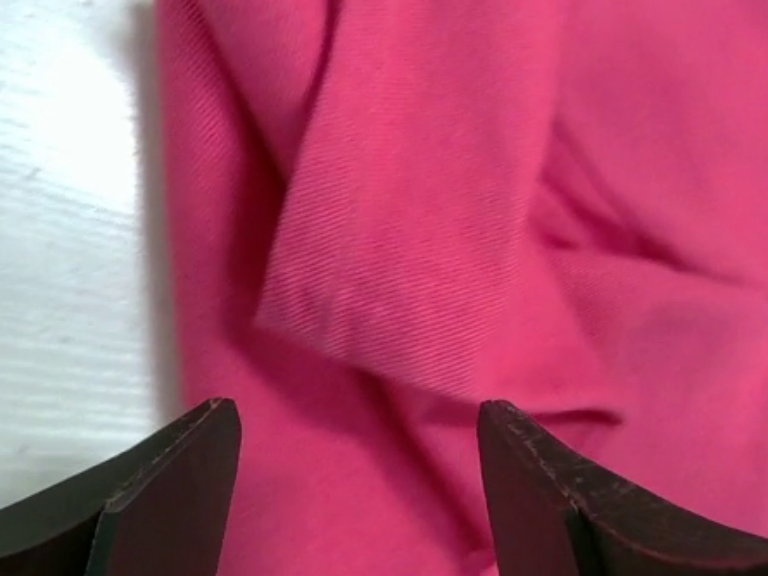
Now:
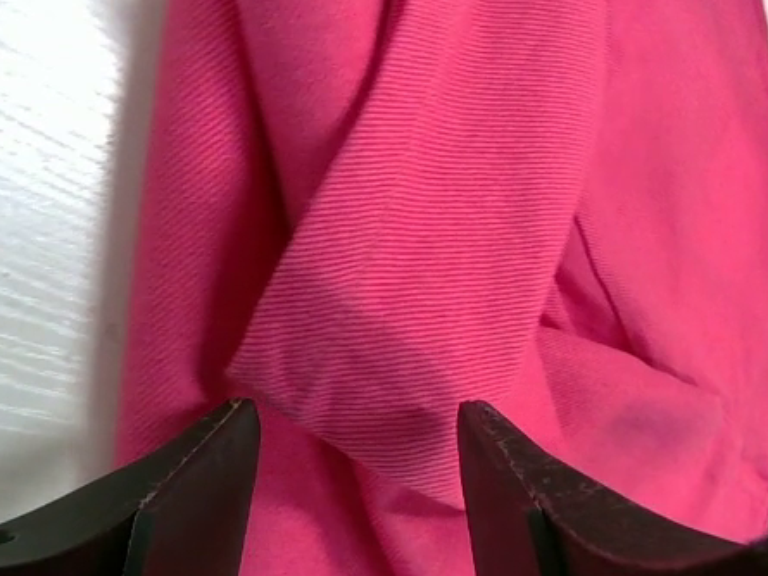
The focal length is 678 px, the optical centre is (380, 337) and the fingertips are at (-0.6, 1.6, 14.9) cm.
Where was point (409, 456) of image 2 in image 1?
[427, 363]
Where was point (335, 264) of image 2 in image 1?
[326, 210]
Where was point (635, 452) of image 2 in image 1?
[682, 355]
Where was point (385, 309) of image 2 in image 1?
[378, 241]
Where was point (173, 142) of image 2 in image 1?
[179, 142]
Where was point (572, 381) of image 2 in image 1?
[594, 294]
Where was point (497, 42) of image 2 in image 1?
out of view
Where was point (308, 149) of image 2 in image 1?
[284, 122]
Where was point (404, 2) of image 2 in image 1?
out of view
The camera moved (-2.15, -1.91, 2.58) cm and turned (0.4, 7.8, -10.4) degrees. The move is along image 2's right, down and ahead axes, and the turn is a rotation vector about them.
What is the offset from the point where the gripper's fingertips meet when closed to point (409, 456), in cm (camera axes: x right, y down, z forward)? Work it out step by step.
Match in image 1: (427, 363)
Lens distortion: small
Corrected for the turn = (427, 363) rotated by (-0.4, -7.8, 10.4) degrees = (329, 367)
Parallax in y = 367 − 456 = -89 px
Pixels from centre = 367 − 337 = 30 px
Depth = (focal length × move down − pixels from centre × move ahead) / parallax = (678 × (-1.91) − 30 × 2.58) / (-89) = (-1294.98 − 77.4) / (-89) = -1372.38 / (-89) = 15.4 cm
Right of the camera = (x − centre x) × depth / focal length = (409 − 380) × 15.4 / 678 = 0.7 cm
Down from the camera = (y − centre y) × depth / focal length = (456 − 337) × 15.4 / 678 = 2.7 cm
From the fingertips = (right, down, depth) − fingertips = (0.7, 2.7, 15.4) − (-0.6, 1.6, 14.9) = (1.3, 1.1, 0.5) cm
Between the fingers? maybe
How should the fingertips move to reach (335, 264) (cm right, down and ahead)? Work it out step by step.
Match in image 1: (326, 210)
Lens distortion: small
Corrected for the turn = (326, 210) rotated by (-0.4, -7.8, 10.4) degrees = (256, 196)
Parallax in x = 256 − 335 = -79 px
Pixels from centre = 256 − 380 = -124 px
Depth = (focal length × move right − pixels from centre × move ahead) / parallax = (678 × (-2.15) − (-124) × 2.58) / (-79) = (-1457.7 − (-319.92)) / (-79) = -1137.78 / (-79) = 14.4 cm
Right of the camera = (x − centre x) × depth / focal length = (335 − 380) × 14.4 / 678 = -1.0 cm
Down from the camera = (y − centre y) × depth / focal length = (264 − 337) × 14.4 / 678 = -1.6 cm
From the fingertips = (right, down, depth) − fingertips = (-1.0, -1.6, 14.4) − (-0.6, 1.6, 14.9) = (-0.4, -3.2, -0.5) cm
Between the fingers? no
